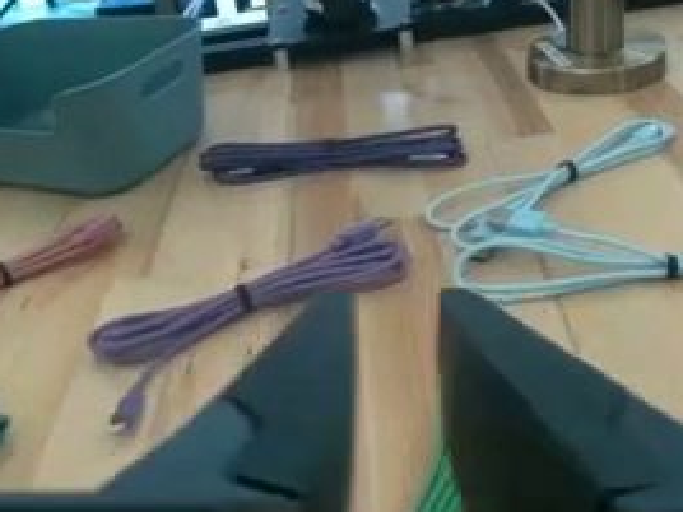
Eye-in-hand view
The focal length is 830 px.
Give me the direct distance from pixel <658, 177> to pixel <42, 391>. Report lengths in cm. Pixel <658, 177> and pixel <42, 391> are 33 centimeters apart.
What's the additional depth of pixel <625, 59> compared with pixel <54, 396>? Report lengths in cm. From the viewpoint, pixel <625, 59> is farther than pixel <54, 396> by approximately 19 centimeters.
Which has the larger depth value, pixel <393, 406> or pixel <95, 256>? Between pixel <95, 256> and pixel <393, 406>, the one that lies farther from the camera is pixel <95, 256>.
